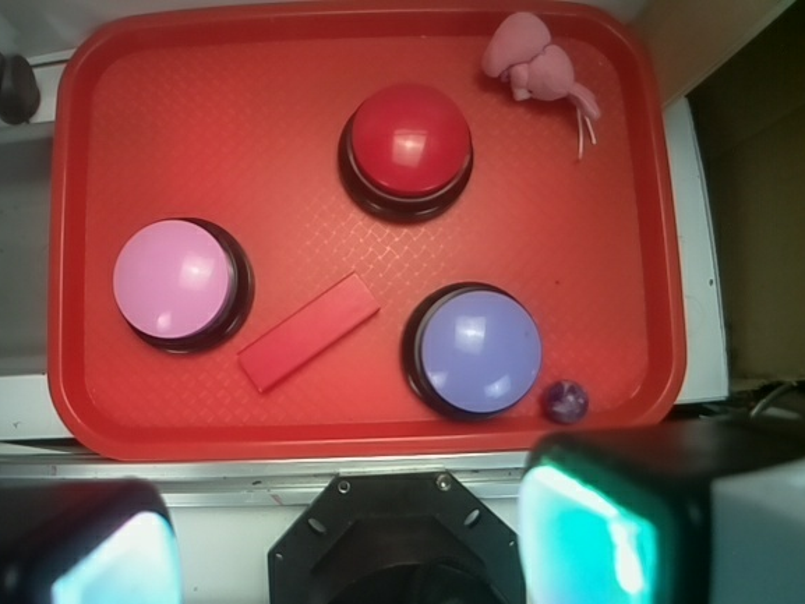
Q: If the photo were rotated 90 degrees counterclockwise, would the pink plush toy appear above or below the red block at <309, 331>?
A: above
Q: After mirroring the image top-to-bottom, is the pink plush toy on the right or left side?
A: right
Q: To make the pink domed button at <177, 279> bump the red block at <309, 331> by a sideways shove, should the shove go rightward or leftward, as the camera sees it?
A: rightward
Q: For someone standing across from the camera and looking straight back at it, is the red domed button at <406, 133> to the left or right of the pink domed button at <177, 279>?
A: left
